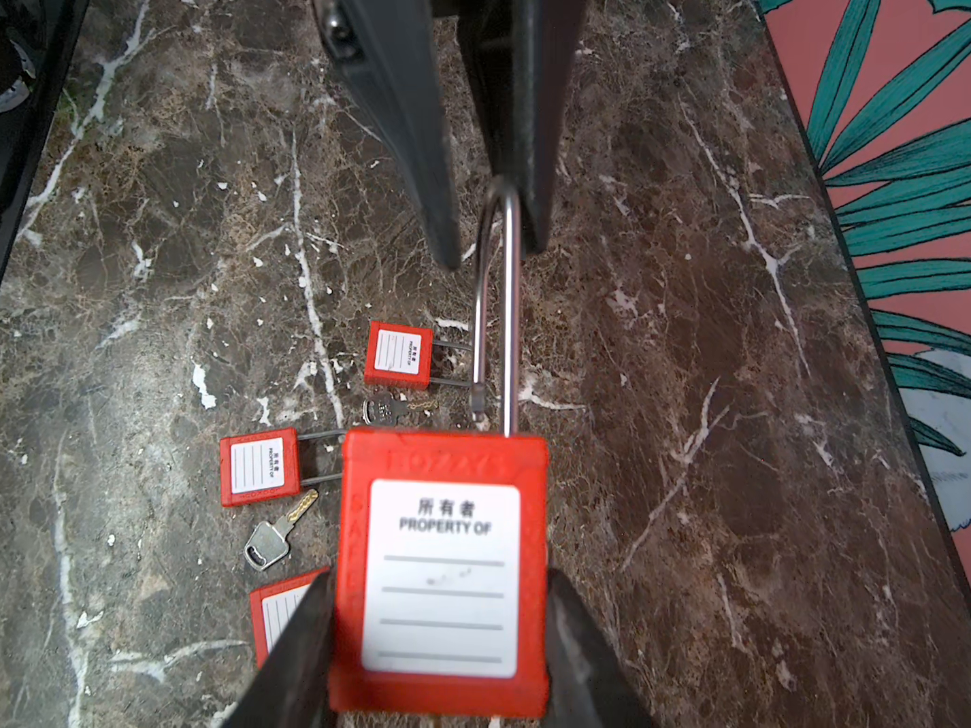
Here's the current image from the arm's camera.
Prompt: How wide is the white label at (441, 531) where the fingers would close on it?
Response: 0.027 m.

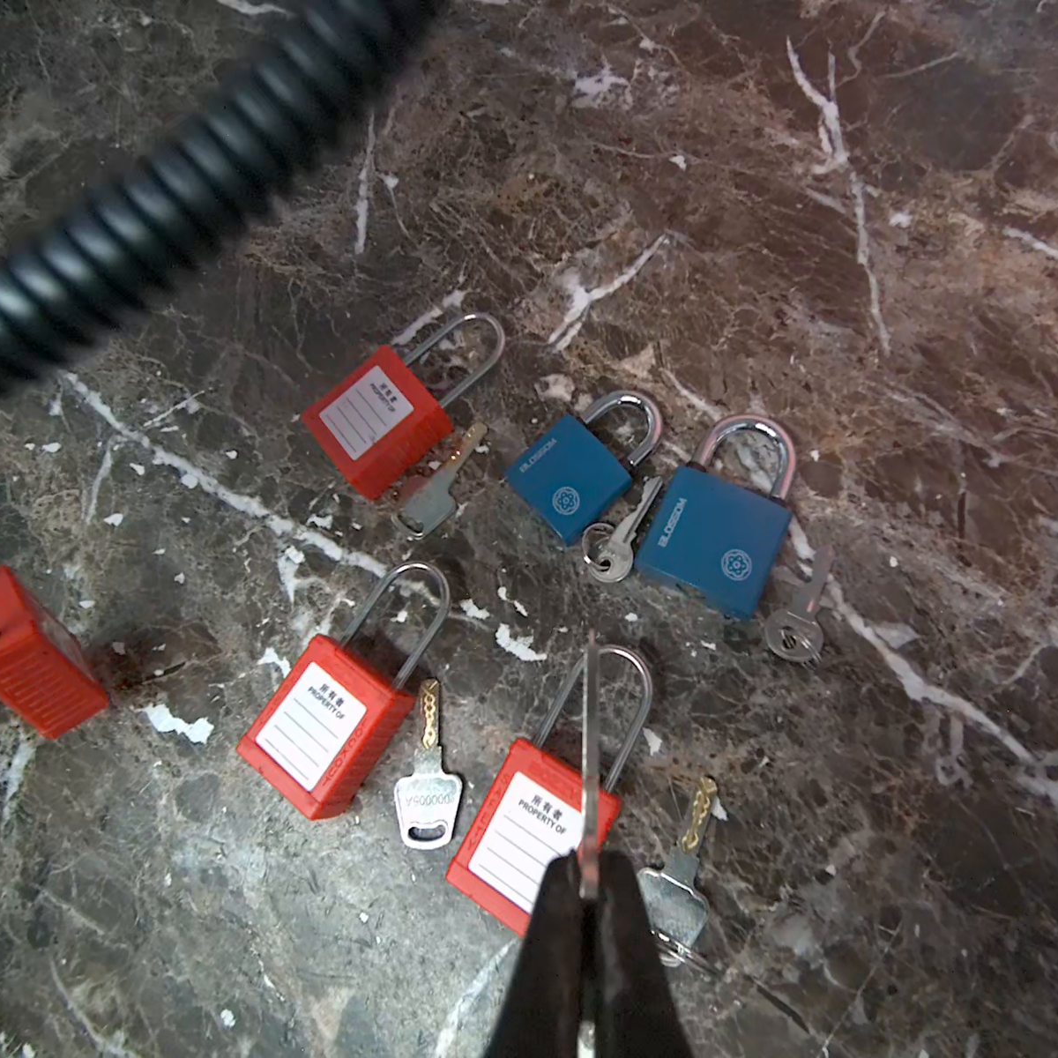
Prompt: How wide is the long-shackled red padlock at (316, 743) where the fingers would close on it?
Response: 0.041 m.

